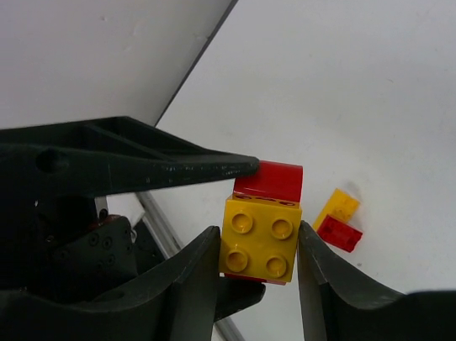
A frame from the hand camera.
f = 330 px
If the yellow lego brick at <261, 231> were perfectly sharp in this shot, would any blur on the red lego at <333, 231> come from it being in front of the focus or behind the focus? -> behind the focus
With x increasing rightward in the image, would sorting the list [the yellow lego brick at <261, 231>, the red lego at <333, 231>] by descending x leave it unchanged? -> no
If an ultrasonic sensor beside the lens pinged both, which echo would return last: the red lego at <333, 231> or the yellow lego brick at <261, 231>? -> the red lego
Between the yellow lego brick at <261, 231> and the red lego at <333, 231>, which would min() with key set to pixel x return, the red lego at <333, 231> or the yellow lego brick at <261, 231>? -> the yellow lego brick
